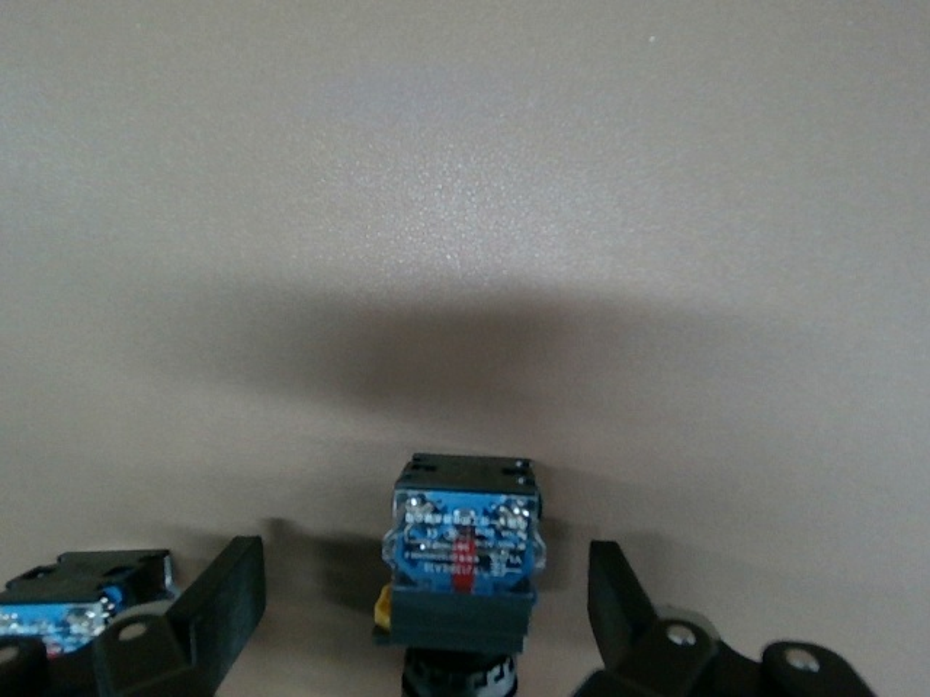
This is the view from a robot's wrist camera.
Input: Is the small button near 462,558 less than 1.9 centimetres away from the gripper tips or not?
(A) Yes
(B) No
Output: B
